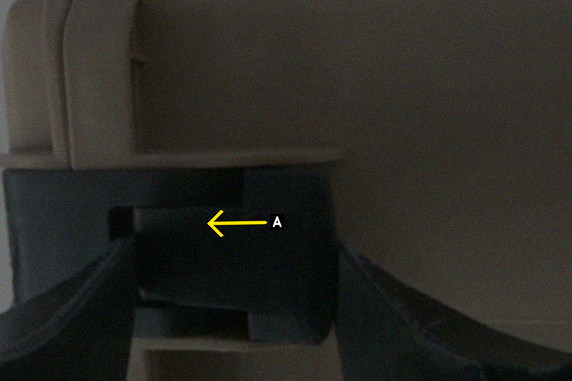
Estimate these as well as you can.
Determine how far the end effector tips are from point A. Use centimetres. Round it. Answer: 2 cm
